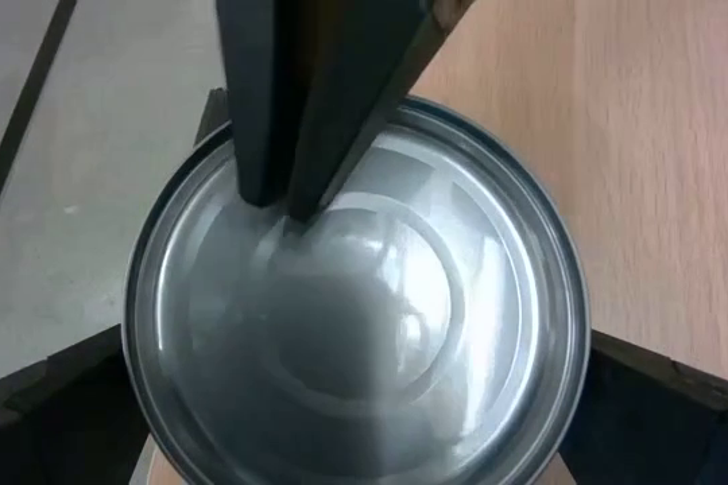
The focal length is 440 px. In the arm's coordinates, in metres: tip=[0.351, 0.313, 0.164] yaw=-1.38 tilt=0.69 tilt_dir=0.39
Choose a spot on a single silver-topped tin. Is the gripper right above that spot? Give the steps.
Single silver-topped tin: pixel (356, 297)
Going straight down, the gripper lands at: (344, 322)
Error right in the picture ≈ 0.004 m
Error up in the picture ≈ 0.000 m
Picture right, in the arm's axes = (cos(yaw), sin(yaw)) = (cos(-1.38), sin(-1.38)) = (0.190, -0.982)
Picture up, in the arm's axes = (-sin(yaw), cos(yaw)) = (0.982, 0.190)
Move = error right × picture right + error up × picture up = 0.004 × (0.190, -0.982) + 0.000 × (0.982, 0.190) = (0.001, -0.004) m
New position = tip + move = (0.351, 0.313) + (0.001, -0.004) = (0.352, 0.309) m
Length of the move = √(0.001² + (-0.004)²) = 0.004 m
Lined up (within 0.02 m)? 0.004 < 0.02, so yes
